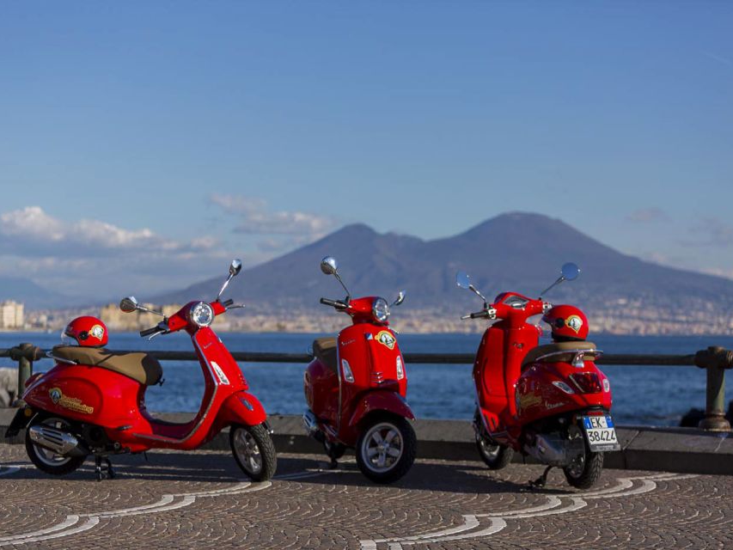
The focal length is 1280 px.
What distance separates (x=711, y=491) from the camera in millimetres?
8723

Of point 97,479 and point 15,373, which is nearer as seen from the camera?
point 97,479

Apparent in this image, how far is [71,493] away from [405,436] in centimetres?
229

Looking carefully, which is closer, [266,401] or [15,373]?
[15,373]

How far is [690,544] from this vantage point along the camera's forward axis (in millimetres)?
6659

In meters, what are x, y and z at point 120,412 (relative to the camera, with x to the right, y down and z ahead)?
(-1.77, 1.00, 9.23)

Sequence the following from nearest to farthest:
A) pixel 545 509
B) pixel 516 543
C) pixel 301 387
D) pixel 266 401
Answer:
pixel 516 543 → pixel 545 509 → pixel 266 401 → pixel 301 387

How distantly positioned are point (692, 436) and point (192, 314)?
13.2 feet

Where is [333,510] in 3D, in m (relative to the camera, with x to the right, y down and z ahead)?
(-0.20, 1.43, 7.78)

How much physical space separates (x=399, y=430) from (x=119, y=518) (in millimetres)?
2272

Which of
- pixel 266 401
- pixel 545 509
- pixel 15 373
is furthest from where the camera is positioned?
pixel 266 401

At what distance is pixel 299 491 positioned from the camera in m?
8.60

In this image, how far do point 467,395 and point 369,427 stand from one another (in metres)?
52.3

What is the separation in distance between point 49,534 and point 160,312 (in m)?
2.60

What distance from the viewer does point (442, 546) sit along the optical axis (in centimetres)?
650

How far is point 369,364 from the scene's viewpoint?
366 inches

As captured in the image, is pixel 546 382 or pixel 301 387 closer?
pixel 546 382

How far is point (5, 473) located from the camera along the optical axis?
31.4ft

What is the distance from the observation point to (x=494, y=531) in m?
7.03

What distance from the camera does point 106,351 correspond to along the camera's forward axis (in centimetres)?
956

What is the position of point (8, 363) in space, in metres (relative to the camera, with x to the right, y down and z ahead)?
(-17.80, 4.42, 63.48)

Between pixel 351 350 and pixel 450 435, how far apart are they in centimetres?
163

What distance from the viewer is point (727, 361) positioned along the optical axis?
33.0 feet
